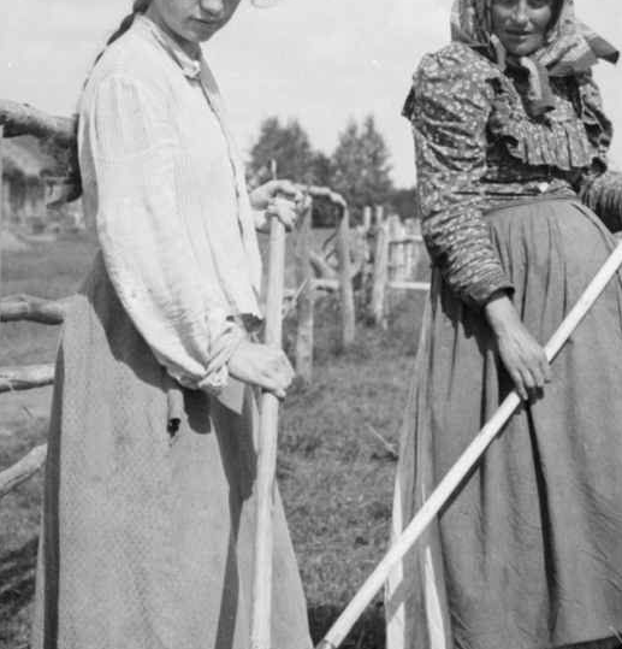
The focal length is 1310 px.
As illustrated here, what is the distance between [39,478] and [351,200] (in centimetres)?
1742

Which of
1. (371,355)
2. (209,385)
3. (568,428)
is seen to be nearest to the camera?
(209,385)

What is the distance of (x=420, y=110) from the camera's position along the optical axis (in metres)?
3.18

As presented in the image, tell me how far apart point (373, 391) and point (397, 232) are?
8044mm

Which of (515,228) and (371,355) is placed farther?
(371,355)

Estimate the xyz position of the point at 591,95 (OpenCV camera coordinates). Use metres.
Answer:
(0.73, -0.59, 3.33)

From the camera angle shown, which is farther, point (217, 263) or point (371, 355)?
point (371, 355)

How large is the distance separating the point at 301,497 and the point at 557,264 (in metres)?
2.75

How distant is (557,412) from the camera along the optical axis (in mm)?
3104

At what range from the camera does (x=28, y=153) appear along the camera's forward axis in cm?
2842

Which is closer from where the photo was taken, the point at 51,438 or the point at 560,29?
the point at 51,438

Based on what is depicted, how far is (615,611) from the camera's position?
121 inches

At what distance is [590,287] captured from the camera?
9.92 ft

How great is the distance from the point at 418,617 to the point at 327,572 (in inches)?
51.5

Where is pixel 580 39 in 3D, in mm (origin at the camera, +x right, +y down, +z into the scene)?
(676, -715, 3213)

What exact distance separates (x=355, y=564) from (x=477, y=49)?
2132 millimetres

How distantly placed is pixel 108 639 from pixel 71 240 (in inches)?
1089

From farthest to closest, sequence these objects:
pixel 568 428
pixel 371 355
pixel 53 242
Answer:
pixel 53 242 > pixel 371 355 > pixel 568 428

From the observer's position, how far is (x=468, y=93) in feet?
10.1

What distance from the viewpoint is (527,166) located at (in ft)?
10.6

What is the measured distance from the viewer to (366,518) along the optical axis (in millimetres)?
5340

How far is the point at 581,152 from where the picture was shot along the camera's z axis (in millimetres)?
3288

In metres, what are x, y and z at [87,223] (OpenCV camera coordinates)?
(-0.45, -0.21, 2.66)
